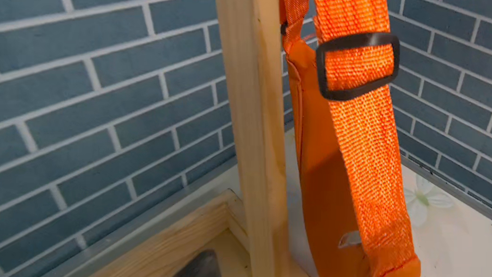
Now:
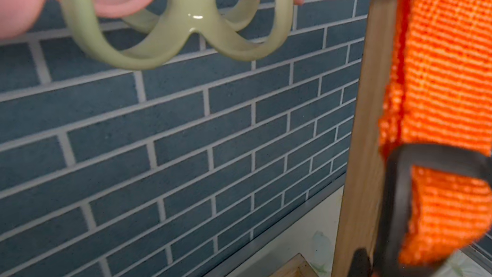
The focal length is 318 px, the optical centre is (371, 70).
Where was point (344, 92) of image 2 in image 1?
hidden
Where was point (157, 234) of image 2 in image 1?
[32, 169]
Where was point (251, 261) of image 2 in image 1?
[179, 204]
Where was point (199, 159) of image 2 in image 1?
[75, 74]
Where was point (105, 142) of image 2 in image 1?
out of view
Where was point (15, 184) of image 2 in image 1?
out of view
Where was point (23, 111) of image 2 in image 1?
out of view
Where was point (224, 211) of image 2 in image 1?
[136, 147]
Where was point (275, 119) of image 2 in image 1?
[188, 34]
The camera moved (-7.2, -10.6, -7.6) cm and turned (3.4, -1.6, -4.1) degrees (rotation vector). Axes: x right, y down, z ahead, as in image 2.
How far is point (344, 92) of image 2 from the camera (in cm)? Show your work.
Match in image 1: hidden, so can't triangulate
Estimated depth ≈ 60.9 cm
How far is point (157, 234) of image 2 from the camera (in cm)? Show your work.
Match in image 1: (32, 169)
Lens distortion: small, but non-square pixels can throw off triangulation
Estimated depth ≈ 40.4 cm
